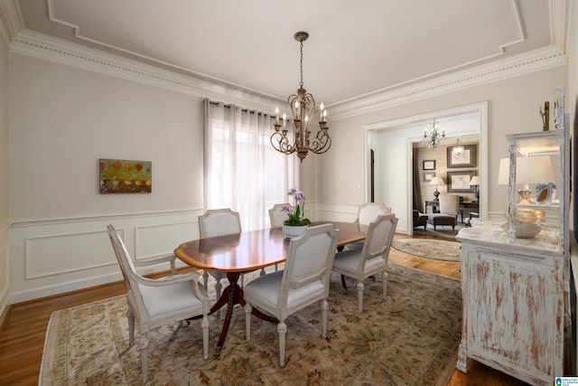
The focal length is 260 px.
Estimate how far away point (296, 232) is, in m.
2.570
